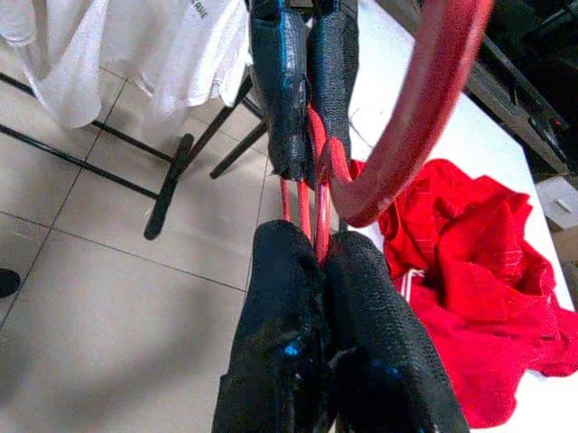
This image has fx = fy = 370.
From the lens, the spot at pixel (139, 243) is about 93.7 cm away.
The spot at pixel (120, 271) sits 88.9 cm from the camera.
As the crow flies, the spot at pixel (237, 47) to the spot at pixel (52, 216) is 59.7 cm.
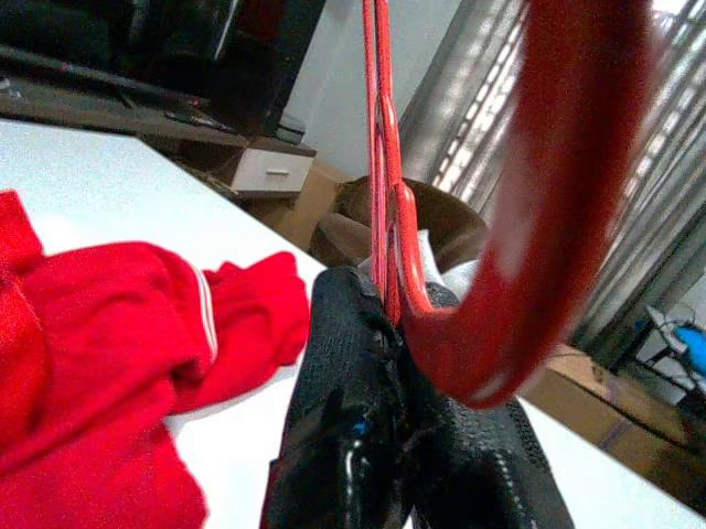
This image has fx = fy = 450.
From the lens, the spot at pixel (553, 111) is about 4.6 cm away.
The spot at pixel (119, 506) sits 22.5 cm from the camera.
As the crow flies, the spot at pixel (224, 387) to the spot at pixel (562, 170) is 37.2 cm.
